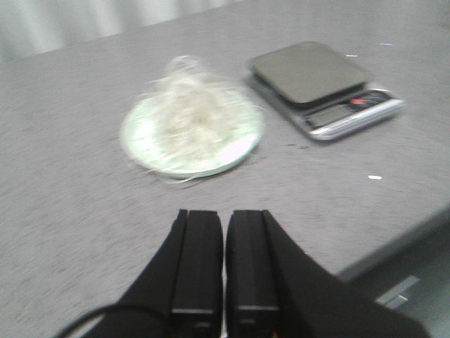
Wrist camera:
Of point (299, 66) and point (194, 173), point (194, 173) is lower.
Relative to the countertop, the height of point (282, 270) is 22.8 cm.
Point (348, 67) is 3.6 cm above the countertop.
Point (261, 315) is 22.5 cm above the countertop.
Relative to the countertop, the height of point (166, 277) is 22.9 cm.
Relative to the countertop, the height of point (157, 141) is 2.8 cm.
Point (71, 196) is 0.0 cm above the countertop.
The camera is 30.2 cm above the countertop.
